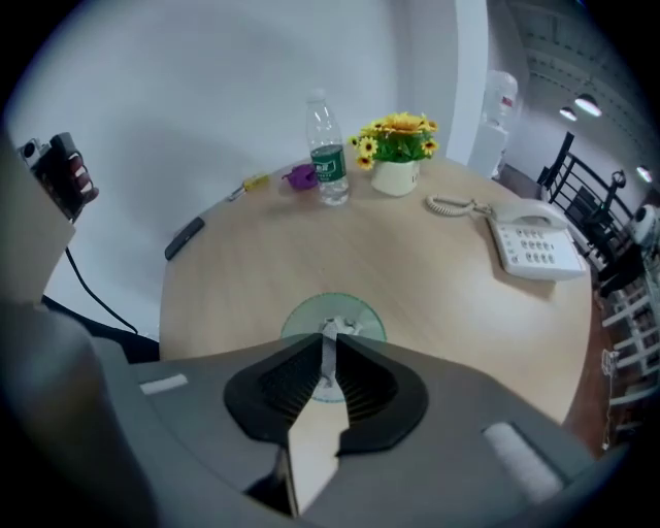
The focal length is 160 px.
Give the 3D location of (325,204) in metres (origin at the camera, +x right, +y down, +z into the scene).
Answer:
(-0.012, -0.128, 0.346)

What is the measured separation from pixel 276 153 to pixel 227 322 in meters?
0.580

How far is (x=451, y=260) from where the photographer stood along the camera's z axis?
0.217 metres

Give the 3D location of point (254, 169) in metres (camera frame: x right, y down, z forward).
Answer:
(-0.283, -0.337, 0.497)

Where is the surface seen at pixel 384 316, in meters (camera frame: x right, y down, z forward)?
(0.070, 0.073, 0.192)

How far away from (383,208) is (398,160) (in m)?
0.108

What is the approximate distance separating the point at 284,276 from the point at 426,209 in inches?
12.26

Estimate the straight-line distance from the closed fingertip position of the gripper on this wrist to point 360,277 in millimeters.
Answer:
136

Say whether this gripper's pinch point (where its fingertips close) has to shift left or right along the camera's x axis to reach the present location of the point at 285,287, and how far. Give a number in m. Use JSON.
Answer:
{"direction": "left", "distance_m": 0.065}

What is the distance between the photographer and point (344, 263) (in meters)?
0.248

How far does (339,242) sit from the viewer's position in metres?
0.274

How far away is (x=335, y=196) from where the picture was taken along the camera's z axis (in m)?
0.321

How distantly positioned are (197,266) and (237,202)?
24.1cm

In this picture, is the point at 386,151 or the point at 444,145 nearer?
the point at 386,151

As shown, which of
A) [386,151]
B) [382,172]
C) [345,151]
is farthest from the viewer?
[345,151]

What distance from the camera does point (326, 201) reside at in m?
0.337

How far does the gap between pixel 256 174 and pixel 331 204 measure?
0.378 metres

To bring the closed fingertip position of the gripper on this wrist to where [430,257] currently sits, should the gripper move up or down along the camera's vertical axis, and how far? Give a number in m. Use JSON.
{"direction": "up", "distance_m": 0.058}

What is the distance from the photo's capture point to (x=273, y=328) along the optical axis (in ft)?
0.670

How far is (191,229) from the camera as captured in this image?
0.392m

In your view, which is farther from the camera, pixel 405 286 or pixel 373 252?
pixel 373 252

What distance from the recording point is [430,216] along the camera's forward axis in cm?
27.7

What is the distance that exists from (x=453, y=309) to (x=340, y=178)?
29.6 cm

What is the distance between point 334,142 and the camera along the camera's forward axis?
238 millimetres

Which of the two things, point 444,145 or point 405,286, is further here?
point 444,145

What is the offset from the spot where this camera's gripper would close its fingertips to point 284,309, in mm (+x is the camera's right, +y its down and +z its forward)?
(-61, 20, 112)

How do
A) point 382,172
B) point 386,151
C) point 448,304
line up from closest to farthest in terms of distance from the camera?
1. point 448,304
2. point 386,151
3. point 382,172
